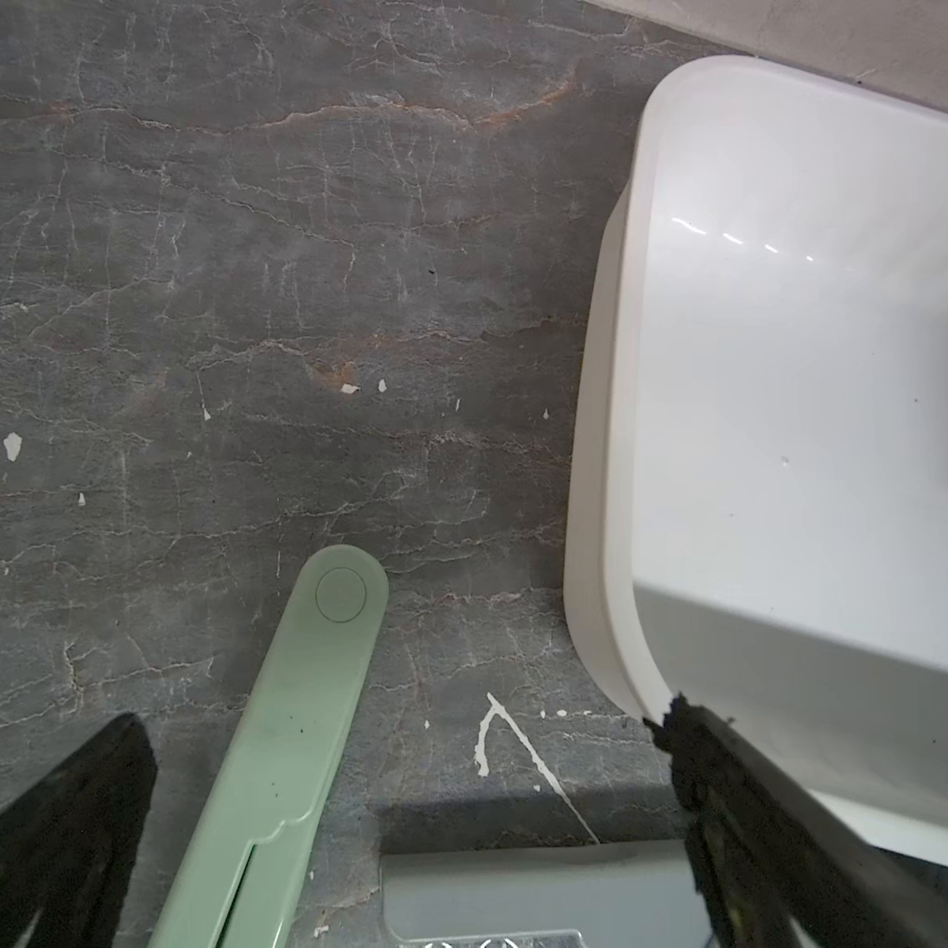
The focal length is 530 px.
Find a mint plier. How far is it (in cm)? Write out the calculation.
Pixel: (305, 740)
Opposite edges: (232, 739), (333, 780)
Apparent span = √((333 - 232)² + (780 - 739)²) = 109 px
Actual span ≈ 3.2 cm
Depth = focal length × actual span / apparent span = 530 × 3.2 / 109 = 15.6 cm
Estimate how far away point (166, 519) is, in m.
0.201
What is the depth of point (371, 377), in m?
0.228
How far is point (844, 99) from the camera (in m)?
0.207
